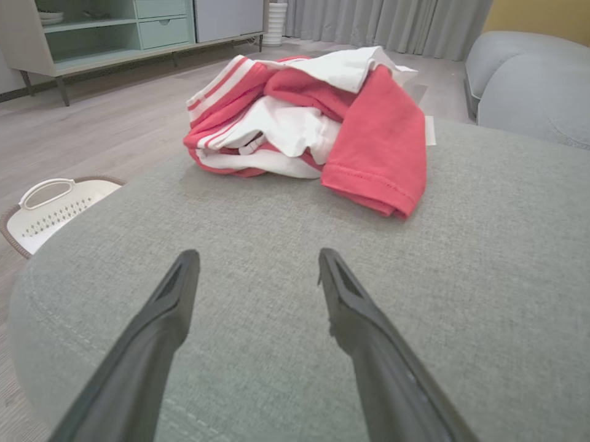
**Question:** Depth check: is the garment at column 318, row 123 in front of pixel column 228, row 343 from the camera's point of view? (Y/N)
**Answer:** N

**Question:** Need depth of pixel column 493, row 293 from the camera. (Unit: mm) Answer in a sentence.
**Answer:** In this image, the depth of pixel column 493, row 293 is roughly 179 mm.

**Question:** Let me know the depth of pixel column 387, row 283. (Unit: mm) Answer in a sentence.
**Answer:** The range from the camera to pixel column 387, row 283 is 180 mm.

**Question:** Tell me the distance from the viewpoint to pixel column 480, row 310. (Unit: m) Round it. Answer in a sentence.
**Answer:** From where the picture was taken, pixel column 480, row 310 is about 0.17 m away.

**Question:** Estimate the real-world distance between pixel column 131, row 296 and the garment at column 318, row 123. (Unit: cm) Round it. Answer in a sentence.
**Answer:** The direct distance between pixel column 131, row 296 and the garment at column 318, row 123 works out to 18 cm.

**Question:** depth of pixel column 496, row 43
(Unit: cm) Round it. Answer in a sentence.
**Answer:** The distance between the lens and pixel column 496, row 43 is 176 cm.

